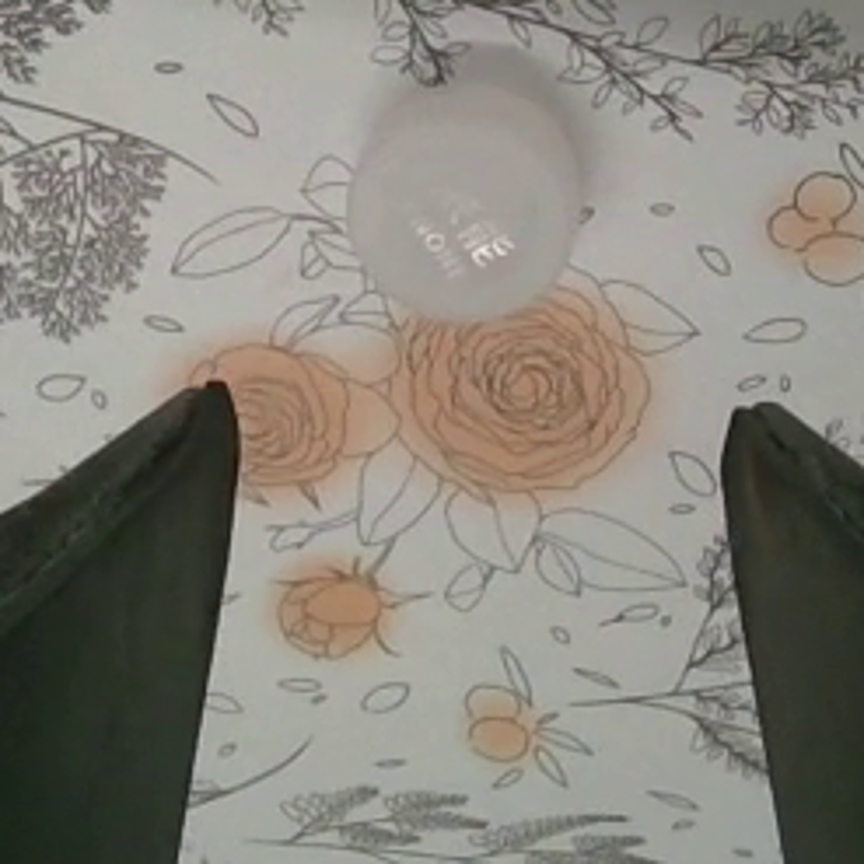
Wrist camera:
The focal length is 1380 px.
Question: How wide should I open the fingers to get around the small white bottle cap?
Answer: 1.2 inches

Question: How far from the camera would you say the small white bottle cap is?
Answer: 7.6 inches

